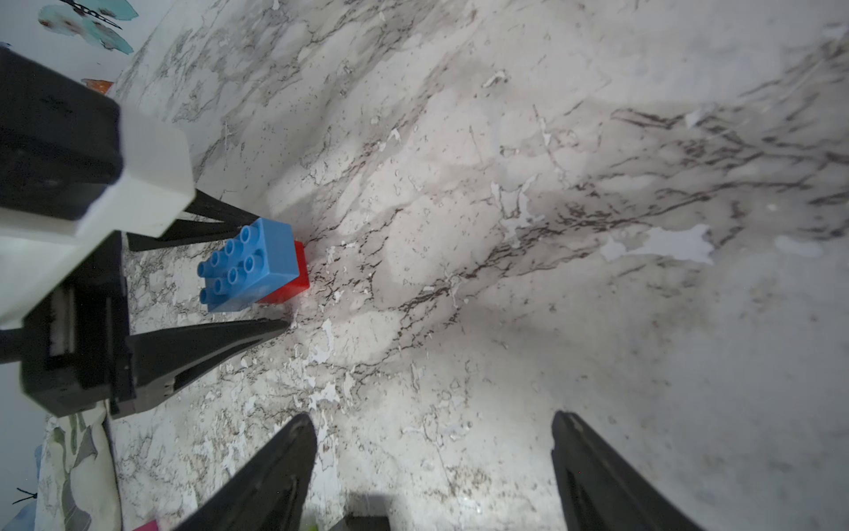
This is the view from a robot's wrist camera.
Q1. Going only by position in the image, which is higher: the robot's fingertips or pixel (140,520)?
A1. The robot's fingertips

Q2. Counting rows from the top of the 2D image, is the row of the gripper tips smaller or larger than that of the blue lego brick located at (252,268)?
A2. Larger

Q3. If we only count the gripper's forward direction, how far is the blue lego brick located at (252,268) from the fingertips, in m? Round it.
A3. About 0.08 metres

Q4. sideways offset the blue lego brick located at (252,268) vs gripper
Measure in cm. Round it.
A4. Left by 10 centimetres

